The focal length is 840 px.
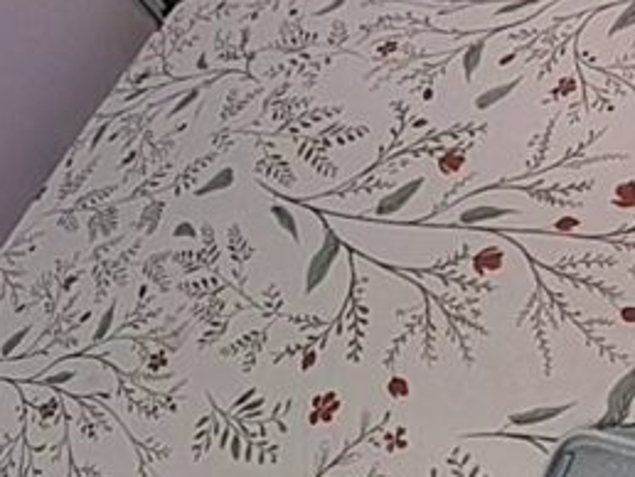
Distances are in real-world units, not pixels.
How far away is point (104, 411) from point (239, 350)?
3.87 inches

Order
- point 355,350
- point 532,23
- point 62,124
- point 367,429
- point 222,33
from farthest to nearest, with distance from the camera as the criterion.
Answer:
point 62,124 > point 222,33 > point 532,23 > point 355,350 > point 367,429

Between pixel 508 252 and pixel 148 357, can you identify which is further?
pixel 148 357

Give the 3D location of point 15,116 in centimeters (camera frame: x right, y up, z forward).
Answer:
(-28.0, 11.8, 74.7)

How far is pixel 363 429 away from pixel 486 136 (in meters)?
0.173

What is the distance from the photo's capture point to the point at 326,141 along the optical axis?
516mm

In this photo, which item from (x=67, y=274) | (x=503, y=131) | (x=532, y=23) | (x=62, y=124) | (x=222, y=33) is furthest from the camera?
(x=62, y=124)

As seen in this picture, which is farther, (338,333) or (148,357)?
(148,357)

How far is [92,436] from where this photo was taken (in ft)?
1.542

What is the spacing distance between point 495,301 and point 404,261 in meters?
0.061

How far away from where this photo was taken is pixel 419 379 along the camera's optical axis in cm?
37.6

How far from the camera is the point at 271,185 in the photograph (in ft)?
1.706

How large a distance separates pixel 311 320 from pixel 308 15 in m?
0.285

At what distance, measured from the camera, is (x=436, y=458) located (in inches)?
13.61

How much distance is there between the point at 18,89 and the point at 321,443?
0.514 metres

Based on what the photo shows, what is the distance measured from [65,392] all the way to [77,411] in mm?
24

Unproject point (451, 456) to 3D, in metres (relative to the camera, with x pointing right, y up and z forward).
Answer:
(0.057, -0.091, 0.343)

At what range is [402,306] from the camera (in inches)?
16.07

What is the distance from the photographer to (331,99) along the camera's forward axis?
54.3 cm

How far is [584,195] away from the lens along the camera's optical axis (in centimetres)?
38.9

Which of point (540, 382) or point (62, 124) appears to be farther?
point (62, 124)

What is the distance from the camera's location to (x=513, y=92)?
45.6 cm

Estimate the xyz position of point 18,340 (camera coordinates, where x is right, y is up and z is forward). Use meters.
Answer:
(-0.215, -0.071, 0.574)
